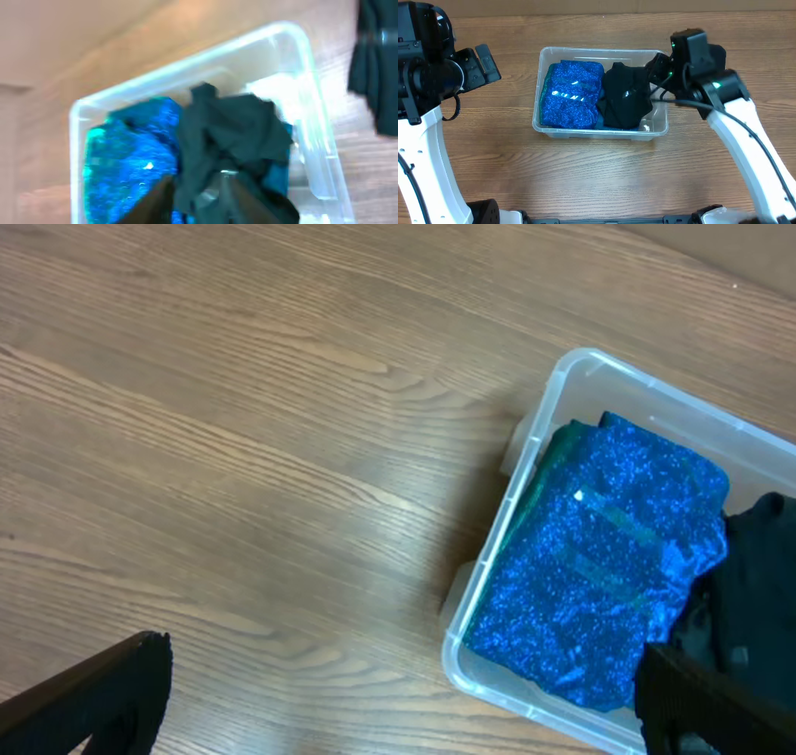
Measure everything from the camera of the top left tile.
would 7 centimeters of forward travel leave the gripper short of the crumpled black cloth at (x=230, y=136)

yes

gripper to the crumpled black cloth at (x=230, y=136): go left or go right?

Measured against the claw, the crumpled black cloth at (x=230, y=136) lies right.

